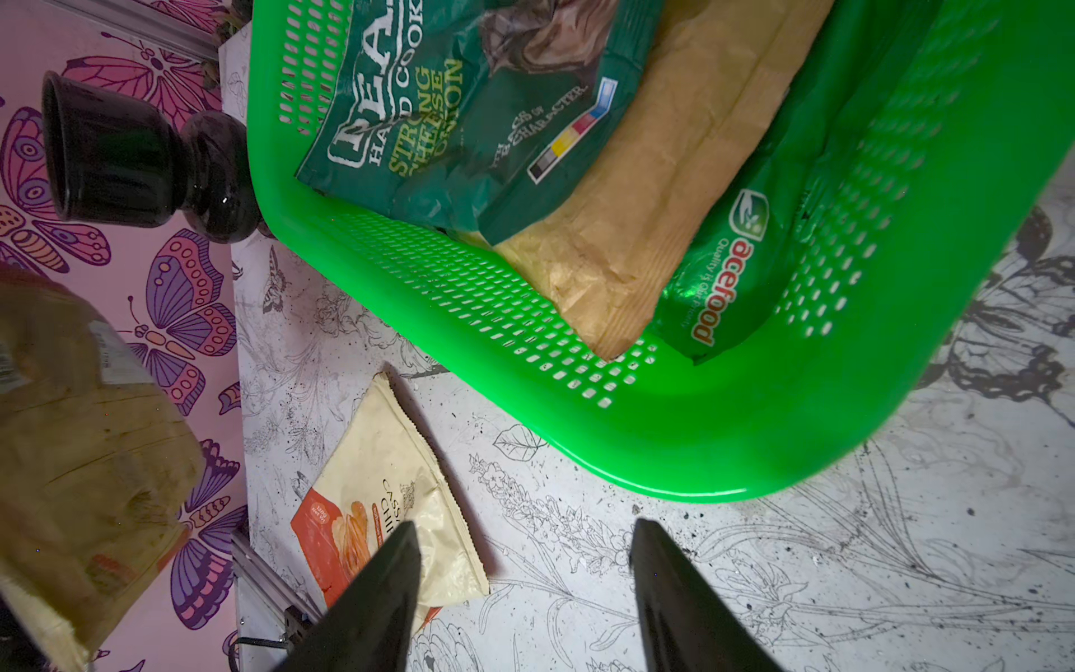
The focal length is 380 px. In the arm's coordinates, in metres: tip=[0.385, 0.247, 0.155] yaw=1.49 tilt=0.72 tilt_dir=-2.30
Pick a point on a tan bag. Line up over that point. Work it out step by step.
Tan bag: pixel (669, 191)
Spot straight below the gripper: (602, 480)
Gap right in the image ≈ 0.010 m
Gap up in the image ≈ 0.099 m
Image right, in the arm's axes = (cos(yaw), sin(yaw)) = (cos(1.49), sin(1.49)) = (0.081, 0.997)
Image up, in the arm's axes = (-sin(yaw), cos(yaw)) = (-0.997, 0.081)
Move = gap right × image right + gap up × image up = 0.010 × (0.081, 0.997) + 0.099 × (-0.997, 0.081) = (-0.098, 0.018) m
New position = tip + move = (0.385, 0.247) + (-0.098, 0.018) = (0.287, 0.265) m
Distance to move = √((-0.098)² + 0.018²) = 0.100 m
Lined up before the move (within 0.02 m)? 0.100 ≥ 0.02, so no
